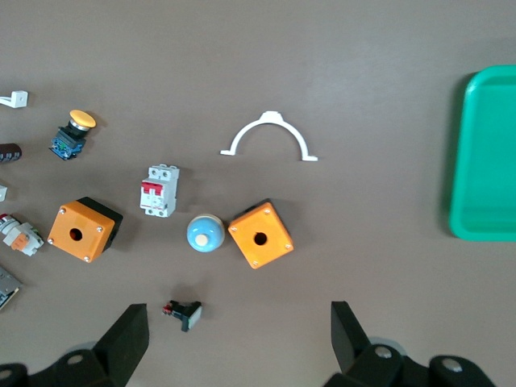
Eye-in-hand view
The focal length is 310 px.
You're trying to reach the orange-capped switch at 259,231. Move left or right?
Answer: Pretty sure it's right.
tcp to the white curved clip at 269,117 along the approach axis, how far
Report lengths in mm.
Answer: About 341 millimeters along the axis.
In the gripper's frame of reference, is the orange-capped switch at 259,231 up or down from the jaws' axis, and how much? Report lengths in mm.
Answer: Shift 32 millimeters down.
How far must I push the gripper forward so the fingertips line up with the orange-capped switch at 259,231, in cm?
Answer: I'd say 31.0 centimeters.
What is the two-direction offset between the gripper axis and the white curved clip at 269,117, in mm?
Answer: It's 29 millimeters to the right and 142 millimeters up in the gripper's frame.
